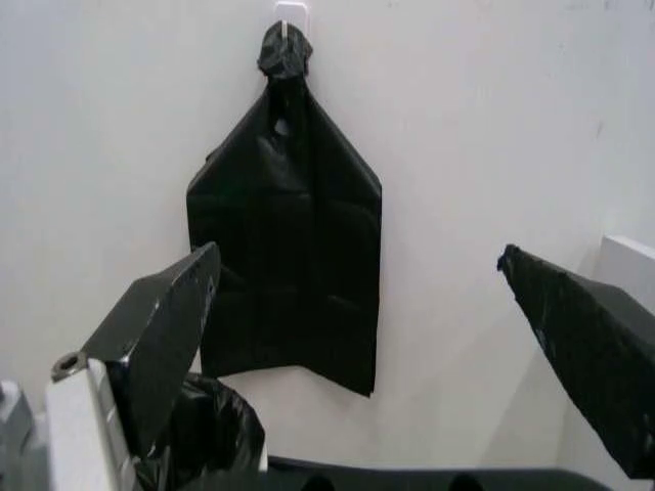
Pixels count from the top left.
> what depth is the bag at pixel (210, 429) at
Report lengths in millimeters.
429 millimeters
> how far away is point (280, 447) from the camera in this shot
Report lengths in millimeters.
635 millimeters
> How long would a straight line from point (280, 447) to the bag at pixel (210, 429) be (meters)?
0.244 meters
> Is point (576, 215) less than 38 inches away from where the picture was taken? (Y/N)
Y
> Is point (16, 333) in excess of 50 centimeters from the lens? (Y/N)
Y
